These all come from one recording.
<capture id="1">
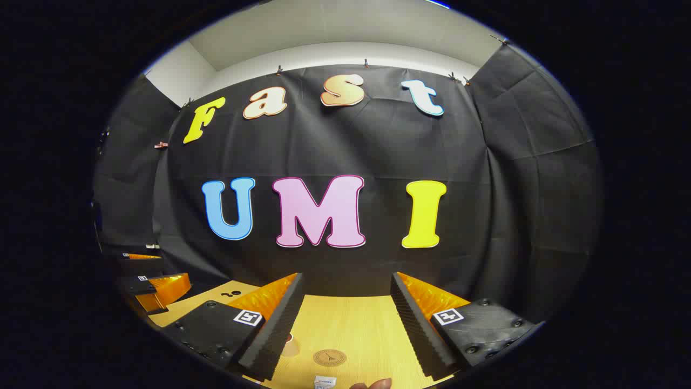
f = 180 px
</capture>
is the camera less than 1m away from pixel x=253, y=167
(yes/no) yes
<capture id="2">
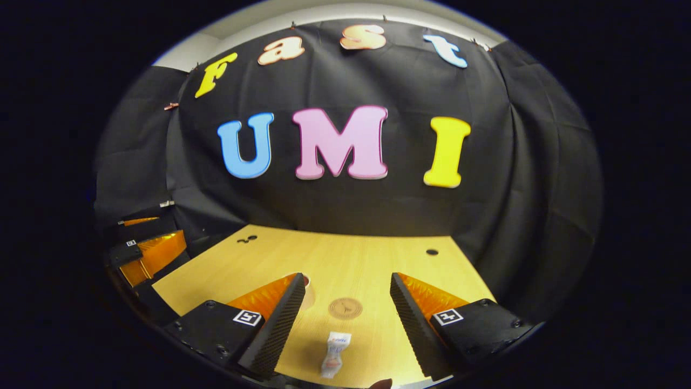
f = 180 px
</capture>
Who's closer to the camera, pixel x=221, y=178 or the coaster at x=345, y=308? coaster at x=345, y=308
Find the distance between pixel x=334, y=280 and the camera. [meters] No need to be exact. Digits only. 0.48
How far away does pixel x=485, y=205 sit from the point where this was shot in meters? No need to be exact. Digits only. 0.57
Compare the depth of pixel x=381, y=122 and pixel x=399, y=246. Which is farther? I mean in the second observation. pixel x=399, y=246
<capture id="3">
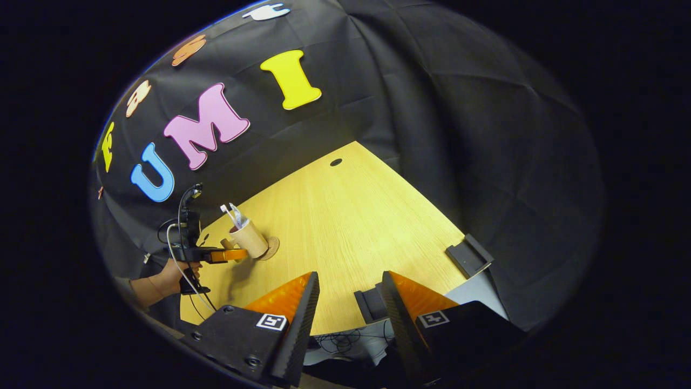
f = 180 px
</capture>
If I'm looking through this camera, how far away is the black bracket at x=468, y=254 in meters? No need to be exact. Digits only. 0.20
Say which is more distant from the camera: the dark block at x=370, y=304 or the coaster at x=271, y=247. coaster
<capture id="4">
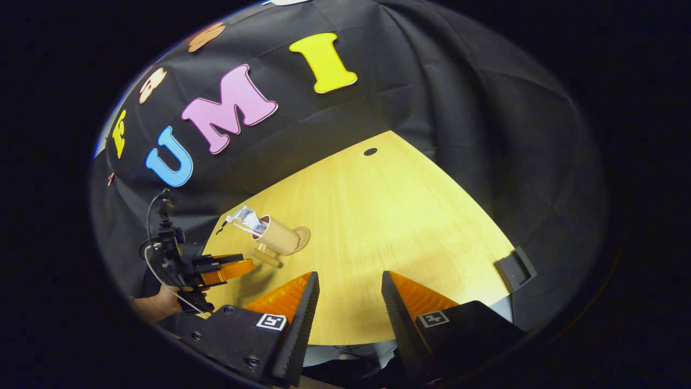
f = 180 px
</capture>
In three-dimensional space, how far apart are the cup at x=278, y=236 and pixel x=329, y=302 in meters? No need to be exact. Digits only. 0.20
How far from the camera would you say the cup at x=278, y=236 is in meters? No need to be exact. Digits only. 0.37
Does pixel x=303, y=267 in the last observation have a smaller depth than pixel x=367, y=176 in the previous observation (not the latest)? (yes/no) yes
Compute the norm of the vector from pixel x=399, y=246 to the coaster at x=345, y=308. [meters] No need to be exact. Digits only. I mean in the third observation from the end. 0.39
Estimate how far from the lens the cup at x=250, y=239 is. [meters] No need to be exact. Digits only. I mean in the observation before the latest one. 0.38
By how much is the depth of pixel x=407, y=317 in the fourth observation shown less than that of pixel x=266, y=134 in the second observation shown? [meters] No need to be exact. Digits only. 0.55
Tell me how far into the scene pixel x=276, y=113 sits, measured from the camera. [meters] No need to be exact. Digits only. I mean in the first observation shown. 0.61
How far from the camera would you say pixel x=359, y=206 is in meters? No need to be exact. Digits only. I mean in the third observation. 0.41
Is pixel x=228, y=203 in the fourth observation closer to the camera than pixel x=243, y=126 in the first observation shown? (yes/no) no
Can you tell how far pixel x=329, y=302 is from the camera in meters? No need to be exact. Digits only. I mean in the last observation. 0.26
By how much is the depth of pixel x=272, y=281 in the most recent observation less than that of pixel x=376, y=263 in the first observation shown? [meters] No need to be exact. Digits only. 0.28
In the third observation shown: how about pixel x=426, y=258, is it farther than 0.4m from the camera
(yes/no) no
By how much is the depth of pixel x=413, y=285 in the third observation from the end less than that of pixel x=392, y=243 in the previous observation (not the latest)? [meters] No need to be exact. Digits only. 0.18
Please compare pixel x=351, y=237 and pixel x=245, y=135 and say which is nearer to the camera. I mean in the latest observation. pixel x=351, y=237
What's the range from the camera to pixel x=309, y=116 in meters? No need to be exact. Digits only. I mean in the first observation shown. 0.61
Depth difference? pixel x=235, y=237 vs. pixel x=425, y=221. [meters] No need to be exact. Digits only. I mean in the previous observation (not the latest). 0.06
